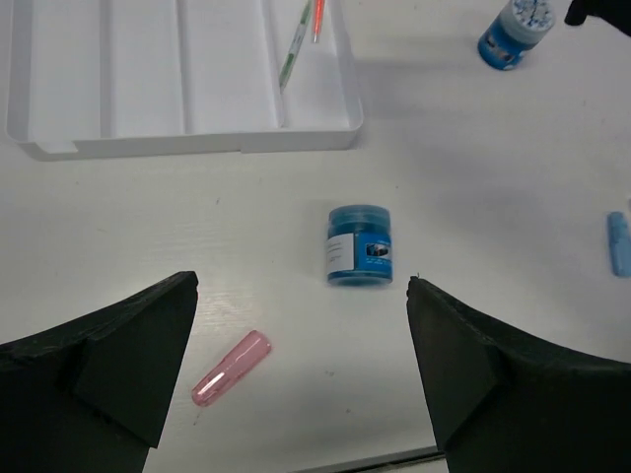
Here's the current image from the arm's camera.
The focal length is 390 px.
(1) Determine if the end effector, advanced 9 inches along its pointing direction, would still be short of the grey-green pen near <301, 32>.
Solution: yep
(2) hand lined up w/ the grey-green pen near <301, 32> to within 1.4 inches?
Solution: nope
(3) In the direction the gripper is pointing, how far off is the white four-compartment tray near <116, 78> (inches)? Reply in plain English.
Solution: 12.7 inches forward.
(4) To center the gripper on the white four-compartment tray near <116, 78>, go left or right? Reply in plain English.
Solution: Hmm, left.
